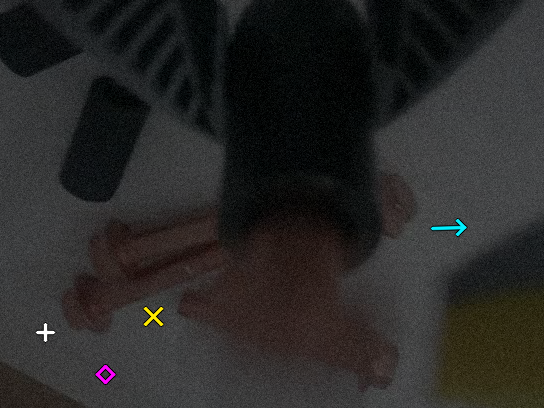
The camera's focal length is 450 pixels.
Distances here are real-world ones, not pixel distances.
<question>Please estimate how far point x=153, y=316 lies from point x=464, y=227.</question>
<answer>About 7.5 inches.</answer>
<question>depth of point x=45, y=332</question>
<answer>About 10.4 inches.</answer>
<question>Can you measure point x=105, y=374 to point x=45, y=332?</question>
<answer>About 2.0 inches.</answer>
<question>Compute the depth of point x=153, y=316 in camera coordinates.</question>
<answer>About 10.3 inches.</answer>
